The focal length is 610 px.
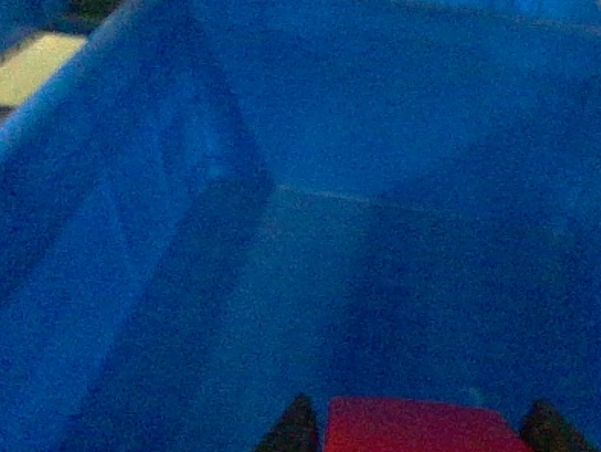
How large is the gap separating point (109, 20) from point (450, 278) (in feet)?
0.894

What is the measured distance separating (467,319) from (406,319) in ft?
0.139

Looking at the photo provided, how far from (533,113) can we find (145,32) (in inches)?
9.78

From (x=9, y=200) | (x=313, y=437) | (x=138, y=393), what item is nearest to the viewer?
(x=313, y=437)

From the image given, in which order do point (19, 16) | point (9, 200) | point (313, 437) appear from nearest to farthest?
point (313, 437) → point (9, 200) → point (19, 16)

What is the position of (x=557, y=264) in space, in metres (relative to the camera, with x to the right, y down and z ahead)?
(0.191, 0.029, 0.441)

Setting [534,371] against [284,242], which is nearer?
[534,371]

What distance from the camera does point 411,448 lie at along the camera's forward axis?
81 mm

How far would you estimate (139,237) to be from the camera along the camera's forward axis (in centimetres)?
39.7

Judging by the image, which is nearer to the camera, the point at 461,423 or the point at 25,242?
the point at 461,423

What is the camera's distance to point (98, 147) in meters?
0.336

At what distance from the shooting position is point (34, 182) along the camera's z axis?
28.5 centimetres

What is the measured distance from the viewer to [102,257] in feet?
1.161

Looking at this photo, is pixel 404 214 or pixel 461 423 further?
pixel 404 214

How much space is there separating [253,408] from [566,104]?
0.278 m

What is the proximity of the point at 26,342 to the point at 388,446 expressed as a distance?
0.817ft

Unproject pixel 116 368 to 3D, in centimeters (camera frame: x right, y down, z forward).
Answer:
(-11.0, 8.6, 37.2)

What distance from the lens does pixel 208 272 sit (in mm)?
439

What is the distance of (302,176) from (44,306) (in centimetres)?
24.2

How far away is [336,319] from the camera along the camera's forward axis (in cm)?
41.1

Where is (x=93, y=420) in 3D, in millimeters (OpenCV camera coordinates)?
(-115, 109, 346)

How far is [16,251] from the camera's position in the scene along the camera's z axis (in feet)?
0.905

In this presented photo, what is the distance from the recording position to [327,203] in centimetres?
49.2
